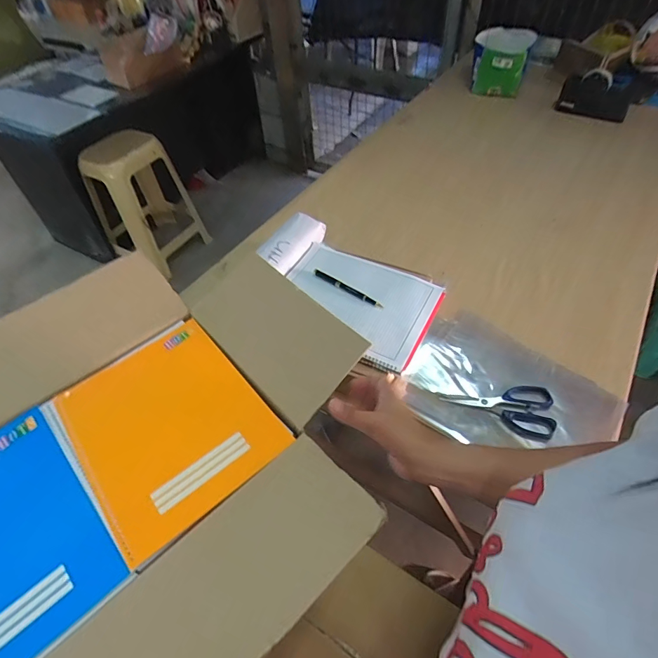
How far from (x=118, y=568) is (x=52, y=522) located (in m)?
0.105

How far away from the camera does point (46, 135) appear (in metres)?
2.016

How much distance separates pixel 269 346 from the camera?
1.840 ft

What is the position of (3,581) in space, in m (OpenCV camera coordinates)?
(-0.332, 0.258, 0.418)

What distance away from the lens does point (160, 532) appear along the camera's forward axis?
1.430ft

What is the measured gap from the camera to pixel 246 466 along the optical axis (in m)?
0.479

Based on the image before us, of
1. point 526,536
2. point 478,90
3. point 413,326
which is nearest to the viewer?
point 526,536

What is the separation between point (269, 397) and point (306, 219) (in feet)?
1.654

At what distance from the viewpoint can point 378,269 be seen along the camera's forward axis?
0.833 metres

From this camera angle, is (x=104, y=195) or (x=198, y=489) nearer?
(x=198, y=489)

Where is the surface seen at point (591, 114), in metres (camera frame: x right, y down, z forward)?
(1.100, -0.900, 1.723)

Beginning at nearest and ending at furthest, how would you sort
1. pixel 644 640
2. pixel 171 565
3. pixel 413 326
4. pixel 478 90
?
pixel 644 640 → pixel 171 565 → pixel 413 326 → pixel 478 90

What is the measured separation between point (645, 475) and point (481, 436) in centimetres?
47.4

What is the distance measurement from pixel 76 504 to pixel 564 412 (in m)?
0.732

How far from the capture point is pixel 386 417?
0.438 meters

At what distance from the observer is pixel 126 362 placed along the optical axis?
58.0 cm

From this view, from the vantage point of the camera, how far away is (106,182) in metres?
2.118

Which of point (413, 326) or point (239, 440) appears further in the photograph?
point (413, 326)

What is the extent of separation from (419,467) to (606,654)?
0.237 m

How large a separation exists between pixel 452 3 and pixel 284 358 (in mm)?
1779

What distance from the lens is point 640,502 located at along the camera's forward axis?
0.215 metres

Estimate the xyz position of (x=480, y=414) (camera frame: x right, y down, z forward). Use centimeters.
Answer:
(26.0, 14.7, 70.6)

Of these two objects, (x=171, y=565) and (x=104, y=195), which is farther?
(x=104, y=195)
